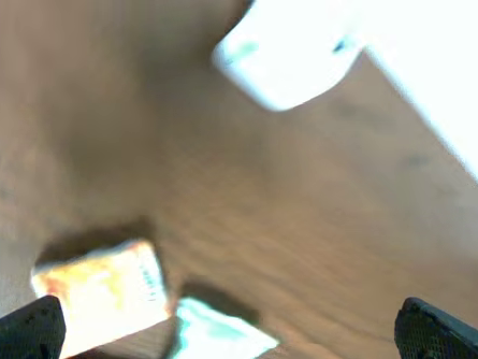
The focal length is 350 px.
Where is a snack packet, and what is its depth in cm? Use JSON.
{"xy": [106, 285], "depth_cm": 21.7}
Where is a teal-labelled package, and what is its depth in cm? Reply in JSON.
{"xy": [220, 345], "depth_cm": 25.3}
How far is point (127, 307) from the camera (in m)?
0.223
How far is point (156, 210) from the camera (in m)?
0.243
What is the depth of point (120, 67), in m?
0.231
